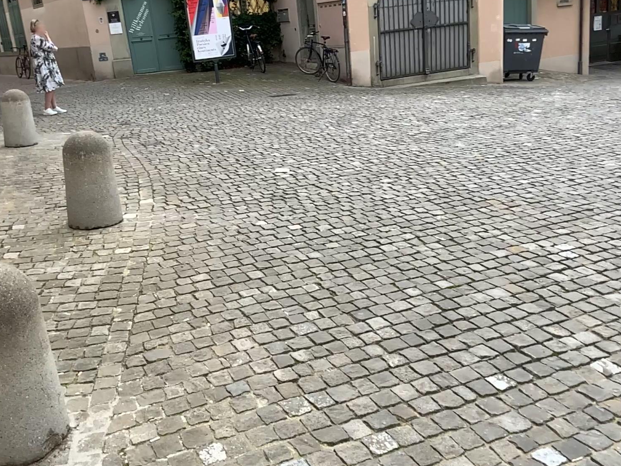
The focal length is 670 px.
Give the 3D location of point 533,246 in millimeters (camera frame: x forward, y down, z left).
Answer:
(4264, 86, -1394)

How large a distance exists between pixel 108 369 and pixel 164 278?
1.02m

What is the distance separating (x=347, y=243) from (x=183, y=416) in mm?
2055

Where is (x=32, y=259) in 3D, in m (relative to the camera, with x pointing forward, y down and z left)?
(4.29, 0.17, 1.81)

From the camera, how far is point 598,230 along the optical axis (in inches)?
178

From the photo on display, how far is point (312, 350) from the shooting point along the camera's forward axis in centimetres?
305

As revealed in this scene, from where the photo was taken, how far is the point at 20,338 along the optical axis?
2.29m

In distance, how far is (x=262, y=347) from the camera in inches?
121

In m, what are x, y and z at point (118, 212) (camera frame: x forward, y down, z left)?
(4.85, -0.15, 1.41)

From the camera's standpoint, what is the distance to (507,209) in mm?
5024

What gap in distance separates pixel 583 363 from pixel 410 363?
2.37 ft

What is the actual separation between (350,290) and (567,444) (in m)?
1.51

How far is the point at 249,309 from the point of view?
347cm

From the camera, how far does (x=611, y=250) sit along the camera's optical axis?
165 inches

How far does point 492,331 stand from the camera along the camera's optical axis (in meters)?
3.19

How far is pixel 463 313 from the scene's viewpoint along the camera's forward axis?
3.38m
